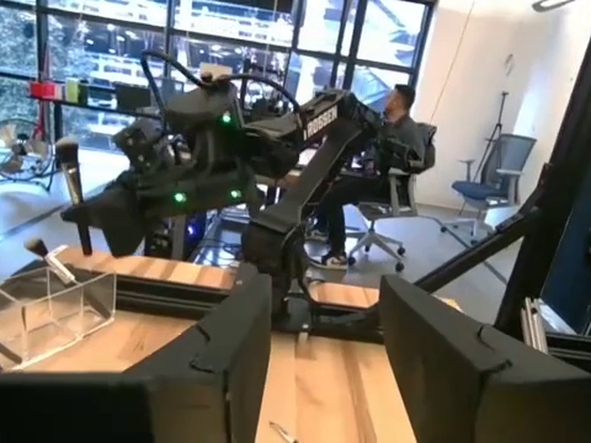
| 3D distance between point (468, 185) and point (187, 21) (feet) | 10 |
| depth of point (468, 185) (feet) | 12 |
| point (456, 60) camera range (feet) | 12 |
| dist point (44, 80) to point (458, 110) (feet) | 13 |
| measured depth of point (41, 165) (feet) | 12 |
